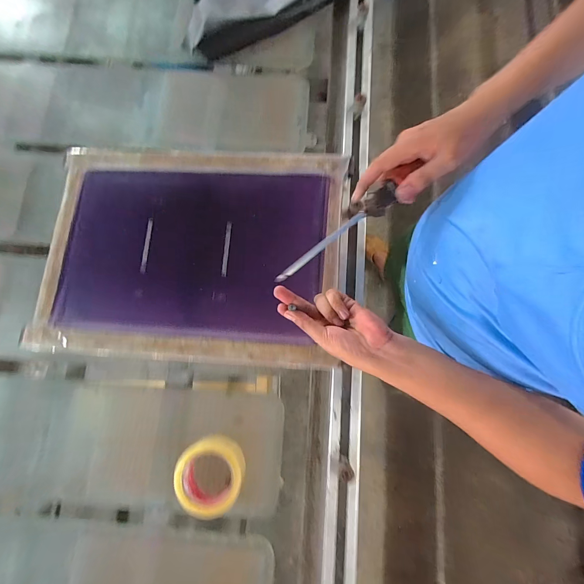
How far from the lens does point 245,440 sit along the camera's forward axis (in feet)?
1.758

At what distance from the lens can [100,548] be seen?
1.607 ft

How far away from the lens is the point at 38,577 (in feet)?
1.561

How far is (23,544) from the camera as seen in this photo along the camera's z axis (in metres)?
0.489

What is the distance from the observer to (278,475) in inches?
20.59

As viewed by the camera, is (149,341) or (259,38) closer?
(149,341)

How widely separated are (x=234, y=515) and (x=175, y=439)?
0.523 ft

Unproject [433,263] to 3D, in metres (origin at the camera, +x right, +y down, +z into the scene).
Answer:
(0.164, -0.034, 0.352)

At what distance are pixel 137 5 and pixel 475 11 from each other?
1.830m

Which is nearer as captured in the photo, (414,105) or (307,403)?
(307,403)

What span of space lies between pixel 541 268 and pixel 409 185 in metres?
0.162

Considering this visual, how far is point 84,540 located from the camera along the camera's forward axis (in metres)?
0.492

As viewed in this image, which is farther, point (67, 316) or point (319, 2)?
point (319, 2)

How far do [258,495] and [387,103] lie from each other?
1712mm

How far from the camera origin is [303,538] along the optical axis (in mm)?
496

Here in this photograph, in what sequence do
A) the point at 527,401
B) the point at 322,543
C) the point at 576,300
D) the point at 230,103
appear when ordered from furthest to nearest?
the point at 230,103
the point at 322,543
the point at 527,401
the point at 576,300

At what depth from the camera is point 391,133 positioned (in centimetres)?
156.0

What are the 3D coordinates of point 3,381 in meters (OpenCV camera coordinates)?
(-0.519, 0.160, 0.547)

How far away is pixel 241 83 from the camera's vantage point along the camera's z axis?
670 mm

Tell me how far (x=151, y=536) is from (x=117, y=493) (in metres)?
0.089

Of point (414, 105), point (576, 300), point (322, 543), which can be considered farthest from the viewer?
point (414, 105)

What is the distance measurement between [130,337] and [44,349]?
0.154 metres

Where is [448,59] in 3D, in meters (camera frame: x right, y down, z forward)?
(0.825, -1.227, 1.603)
